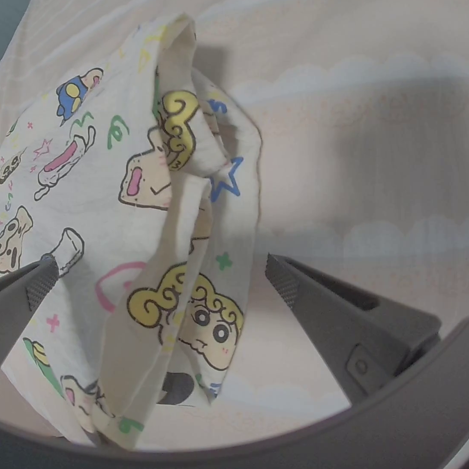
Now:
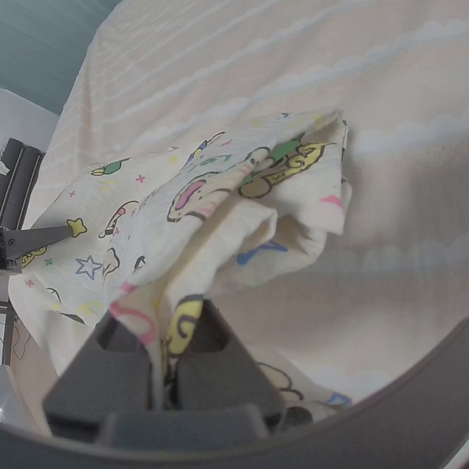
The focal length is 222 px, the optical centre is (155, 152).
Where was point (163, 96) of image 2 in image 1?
[93, 30]
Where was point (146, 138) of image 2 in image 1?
[69, 79]
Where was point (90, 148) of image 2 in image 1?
[15, 101]
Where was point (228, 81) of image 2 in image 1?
[167, 5]
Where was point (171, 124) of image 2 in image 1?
[96, 60]
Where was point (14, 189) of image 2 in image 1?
out of view
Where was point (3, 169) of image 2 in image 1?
out of view
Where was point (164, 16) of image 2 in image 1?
out of view
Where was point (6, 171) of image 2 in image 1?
out of view
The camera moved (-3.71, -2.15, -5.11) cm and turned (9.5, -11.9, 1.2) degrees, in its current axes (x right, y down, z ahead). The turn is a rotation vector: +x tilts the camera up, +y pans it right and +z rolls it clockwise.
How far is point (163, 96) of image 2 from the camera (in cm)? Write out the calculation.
Match in image 1: (93, 30)
Lens distortion: too large to triangulate
Depth: about 34.3 cm
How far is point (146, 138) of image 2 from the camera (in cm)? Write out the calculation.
Match in image 1: (69, 79)
Lens distortion: too large to triangulate
Depth: about 32.9 cm
